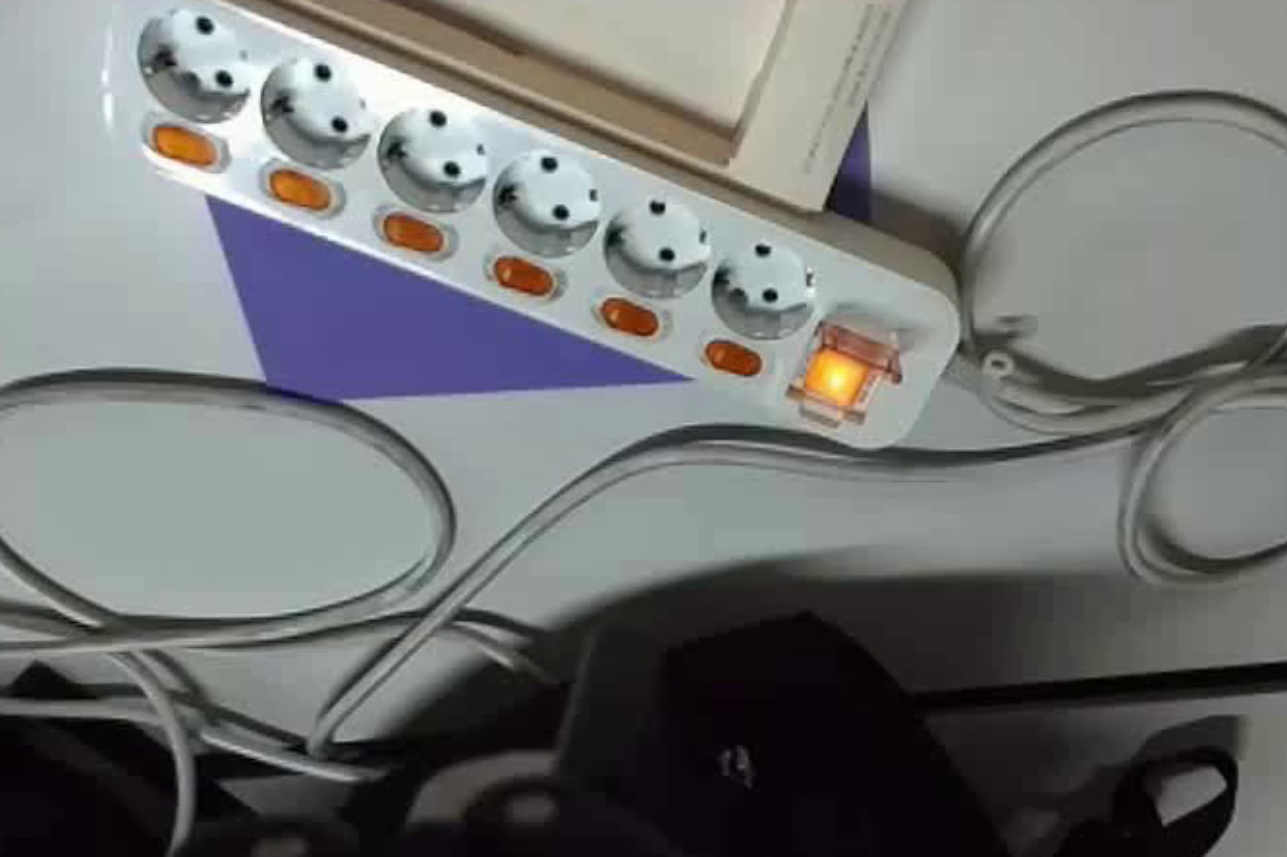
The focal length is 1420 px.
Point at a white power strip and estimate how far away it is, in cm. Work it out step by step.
Pixel: (788, 307)
Endpoints: (107, 61), (943, 373)
Apparent span = √((943 - 107)² + (373 - 61)²) = 892 px
True span ≈ 31.5 cm
Distance = focal length · true span / apparent span = 1420 · 31.5 / 892 = 50.1 cm
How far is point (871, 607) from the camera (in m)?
0.650
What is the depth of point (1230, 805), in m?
0.689
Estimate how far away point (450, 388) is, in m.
0.595
